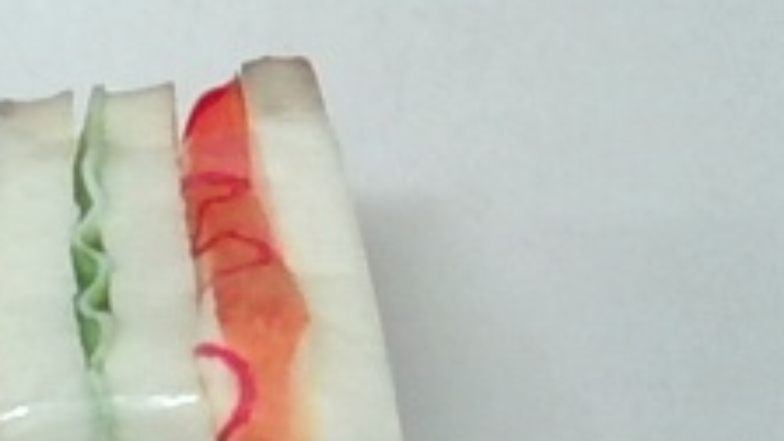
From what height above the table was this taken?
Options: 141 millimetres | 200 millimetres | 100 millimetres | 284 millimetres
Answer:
284 millimetres
